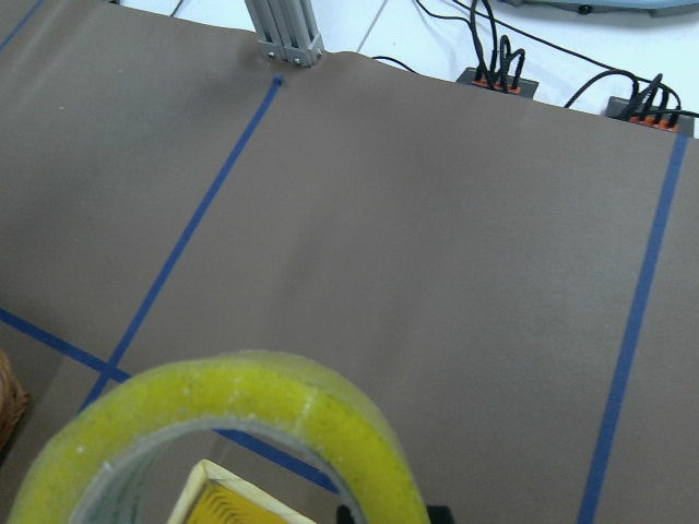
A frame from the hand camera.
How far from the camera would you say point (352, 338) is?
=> I'd say 42.7 centimeters.
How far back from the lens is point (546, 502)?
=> I'd say 35.6 centimeters.
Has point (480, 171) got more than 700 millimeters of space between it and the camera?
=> no
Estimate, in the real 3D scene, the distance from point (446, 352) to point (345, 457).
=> Best guess: 29.7 centimeters.
